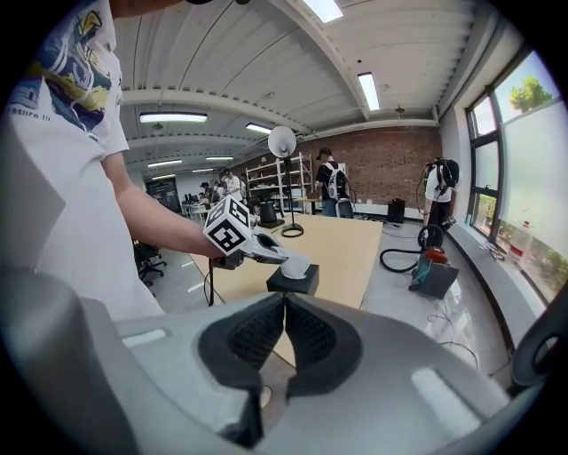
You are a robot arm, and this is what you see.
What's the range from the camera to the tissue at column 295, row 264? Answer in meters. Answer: 0.328 meters
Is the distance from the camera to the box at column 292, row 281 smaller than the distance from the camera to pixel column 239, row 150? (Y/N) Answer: Y
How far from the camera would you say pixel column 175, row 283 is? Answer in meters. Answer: 1.499 meters
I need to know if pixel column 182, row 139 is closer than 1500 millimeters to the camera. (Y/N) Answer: N
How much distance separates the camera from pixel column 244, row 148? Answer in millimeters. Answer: 4742 millimeters
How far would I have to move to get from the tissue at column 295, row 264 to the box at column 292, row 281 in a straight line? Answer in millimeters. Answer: 46 millimeters
